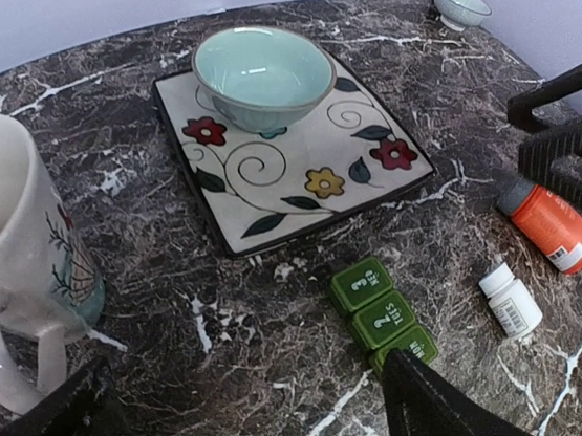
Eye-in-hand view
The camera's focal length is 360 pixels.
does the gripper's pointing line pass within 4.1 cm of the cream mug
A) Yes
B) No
B
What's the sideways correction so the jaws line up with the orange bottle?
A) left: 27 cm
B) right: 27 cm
B
